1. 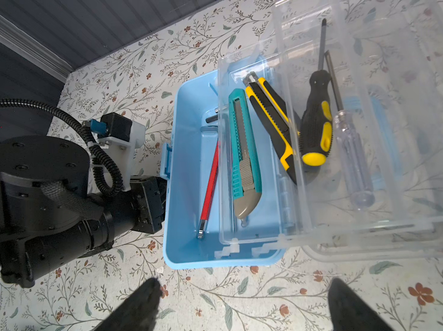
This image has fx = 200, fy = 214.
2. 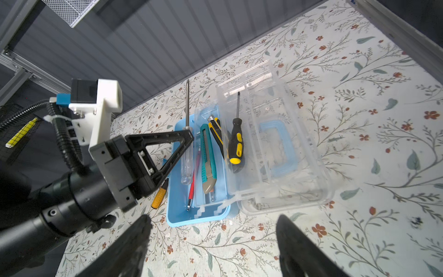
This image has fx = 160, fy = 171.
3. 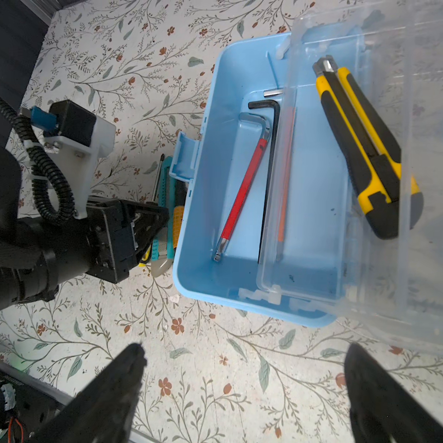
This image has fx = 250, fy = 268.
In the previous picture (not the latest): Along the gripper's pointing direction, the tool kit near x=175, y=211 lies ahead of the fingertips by 190 millimetres.
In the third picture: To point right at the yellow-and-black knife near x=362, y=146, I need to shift 92 millimetres right and 47 millimetres up.
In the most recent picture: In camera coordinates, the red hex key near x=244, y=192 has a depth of 306 millimetres.
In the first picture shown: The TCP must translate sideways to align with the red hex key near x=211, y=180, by 51 millimetres left.
